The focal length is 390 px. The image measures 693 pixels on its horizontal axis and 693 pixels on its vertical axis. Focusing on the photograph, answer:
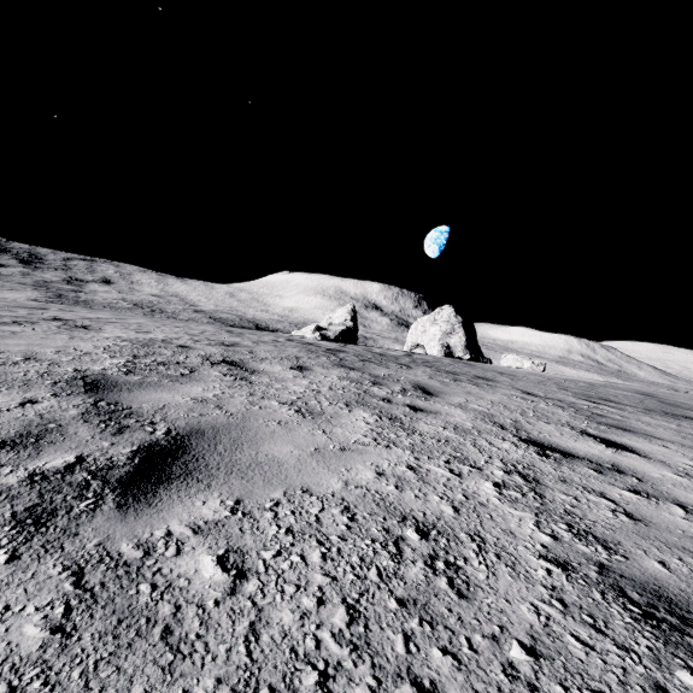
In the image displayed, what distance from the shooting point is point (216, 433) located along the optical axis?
2.67 m

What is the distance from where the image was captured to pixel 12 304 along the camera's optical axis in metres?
12.6

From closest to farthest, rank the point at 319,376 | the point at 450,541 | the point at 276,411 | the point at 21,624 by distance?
the point at 21,624 → the point at 450,541 → the point at 276,411 → the point at 319,376

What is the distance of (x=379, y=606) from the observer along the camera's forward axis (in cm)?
127

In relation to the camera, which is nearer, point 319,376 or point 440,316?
point 319,376

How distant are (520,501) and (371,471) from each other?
88 centimetres

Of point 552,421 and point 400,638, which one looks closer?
point 400,638

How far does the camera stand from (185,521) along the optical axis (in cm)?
160

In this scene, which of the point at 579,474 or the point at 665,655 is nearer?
the point at 665,655

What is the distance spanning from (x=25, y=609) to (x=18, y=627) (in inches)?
2.5

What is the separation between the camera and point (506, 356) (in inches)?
1140

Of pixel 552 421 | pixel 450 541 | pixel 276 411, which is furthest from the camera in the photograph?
pixel 552 421

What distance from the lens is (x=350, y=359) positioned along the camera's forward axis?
8.66 metres

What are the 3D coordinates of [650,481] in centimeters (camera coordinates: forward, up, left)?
(287, -104, -233)

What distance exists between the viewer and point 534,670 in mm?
1092

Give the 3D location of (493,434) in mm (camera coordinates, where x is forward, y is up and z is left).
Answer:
(3628, -848, -1409)

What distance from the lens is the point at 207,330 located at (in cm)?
1212

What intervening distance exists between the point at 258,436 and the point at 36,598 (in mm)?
1624

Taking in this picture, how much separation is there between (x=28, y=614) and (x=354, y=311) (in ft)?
135

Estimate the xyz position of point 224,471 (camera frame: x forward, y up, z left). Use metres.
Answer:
(2.11, -0.68, 0.65)

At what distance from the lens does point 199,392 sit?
369 centimetres

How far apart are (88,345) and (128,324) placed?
16.2 ft

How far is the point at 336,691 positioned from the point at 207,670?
329 mm
